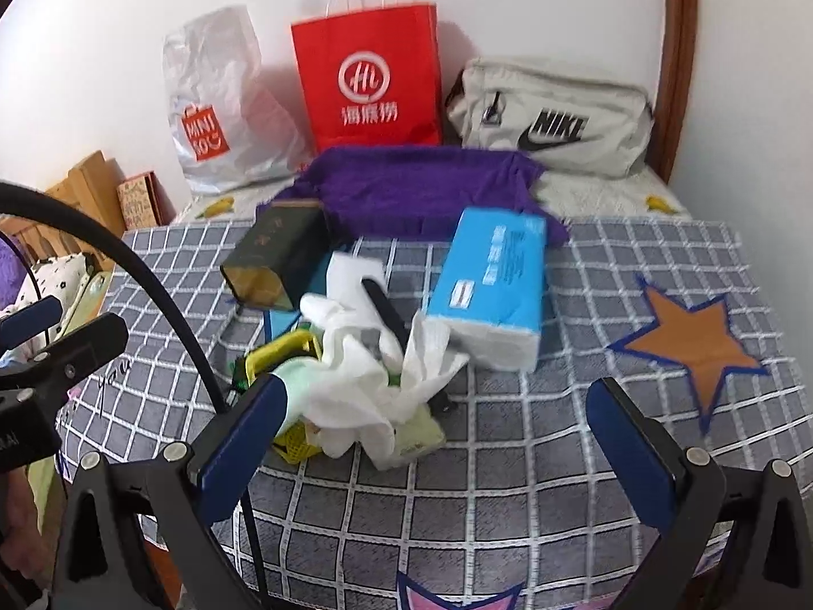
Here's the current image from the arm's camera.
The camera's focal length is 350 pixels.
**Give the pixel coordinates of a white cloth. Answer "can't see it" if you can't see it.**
(367, 375)

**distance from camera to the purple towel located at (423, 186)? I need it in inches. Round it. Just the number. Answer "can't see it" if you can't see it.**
20

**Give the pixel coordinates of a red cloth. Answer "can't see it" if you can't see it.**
can't see it

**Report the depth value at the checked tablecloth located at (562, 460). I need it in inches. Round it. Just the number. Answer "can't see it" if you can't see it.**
8

